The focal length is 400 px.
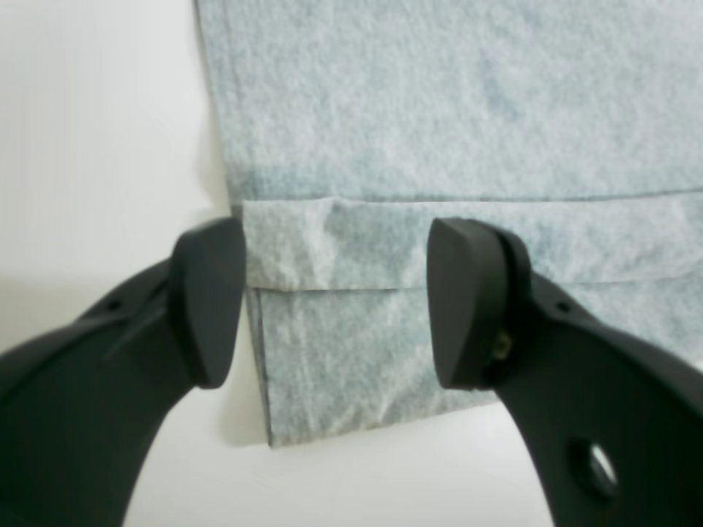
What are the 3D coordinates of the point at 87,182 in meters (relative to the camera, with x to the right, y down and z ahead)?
(-0.129, -0.039, 0.192)

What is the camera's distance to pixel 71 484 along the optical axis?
60 millimetres

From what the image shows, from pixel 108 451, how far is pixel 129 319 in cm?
2.3

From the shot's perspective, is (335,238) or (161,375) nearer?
(161,375)

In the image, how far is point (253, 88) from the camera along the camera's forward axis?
204 mm

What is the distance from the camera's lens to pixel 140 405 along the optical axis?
3.00 inches

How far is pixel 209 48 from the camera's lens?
0.665 feet

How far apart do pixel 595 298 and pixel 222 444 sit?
211 millimetres

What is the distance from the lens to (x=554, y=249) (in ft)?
0.715

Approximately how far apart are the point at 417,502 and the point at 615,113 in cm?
24.3

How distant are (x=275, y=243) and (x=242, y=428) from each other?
0.299ft

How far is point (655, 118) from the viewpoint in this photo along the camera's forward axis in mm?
237

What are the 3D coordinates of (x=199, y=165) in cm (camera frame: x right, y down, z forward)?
(-7.6, -4.9, 19.9)

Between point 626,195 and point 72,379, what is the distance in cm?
27.0

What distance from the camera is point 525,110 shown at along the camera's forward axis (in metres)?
0.225

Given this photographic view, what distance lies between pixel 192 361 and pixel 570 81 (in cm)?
25.0

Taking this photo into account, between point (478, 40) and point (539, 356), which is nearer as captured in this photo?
point (539, 356)

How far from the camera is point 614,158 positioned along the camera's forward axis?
23.1 centimetres

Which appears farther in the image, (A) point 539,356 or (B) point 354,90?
(B) point 354,90

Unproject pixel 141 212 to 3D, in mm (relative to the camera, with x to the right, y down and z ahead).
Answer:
(-103, -25, 194)

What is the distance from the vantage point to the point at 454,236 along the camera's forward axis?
0.304 ft
